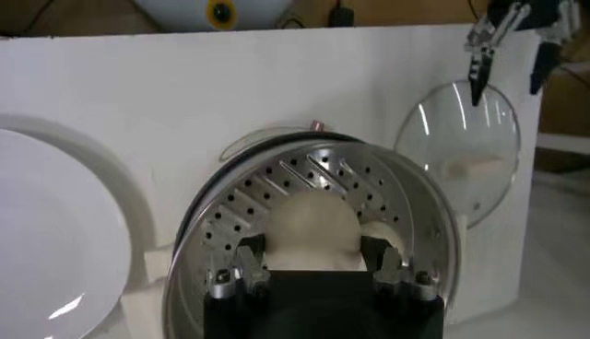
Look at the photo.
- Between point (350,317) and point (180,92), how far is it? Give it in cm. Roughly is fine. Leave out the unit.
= 37
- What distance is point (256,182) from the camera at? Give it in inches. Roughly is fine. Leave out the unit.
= 12
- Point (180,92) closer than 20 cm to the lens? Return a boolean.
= False
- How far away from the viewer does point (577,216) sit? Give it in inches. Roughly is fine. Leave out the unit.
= 42
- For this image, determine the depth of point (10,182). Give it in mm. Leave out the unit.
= 369
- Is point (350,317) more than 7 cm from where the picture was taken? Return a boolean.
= True
